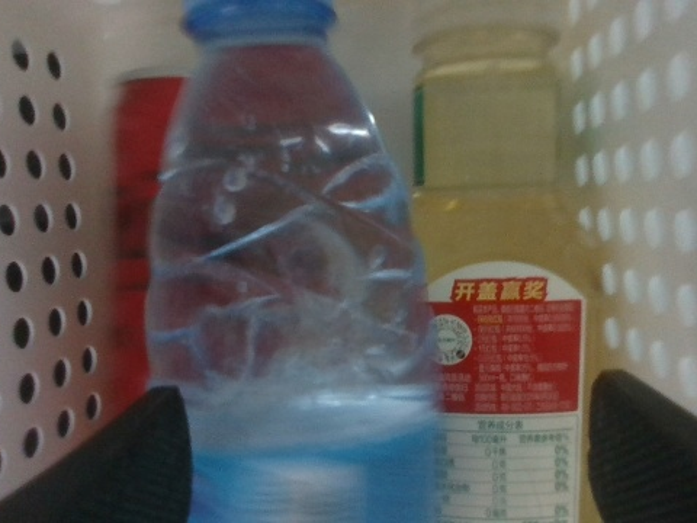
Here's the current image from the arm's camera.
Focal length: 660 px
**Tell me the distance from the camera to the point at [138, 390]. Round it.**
23 centimeters

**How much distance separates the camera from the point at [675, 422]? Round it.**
9 centimeters

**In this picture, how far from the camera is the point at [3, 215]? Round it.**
19 centimeters

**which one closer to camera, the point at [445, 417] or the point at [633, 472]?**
The point at [633, 472]

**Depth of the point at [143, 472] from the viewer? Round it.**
10 centimeters

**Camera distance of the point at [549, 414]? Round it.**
16 centimeters

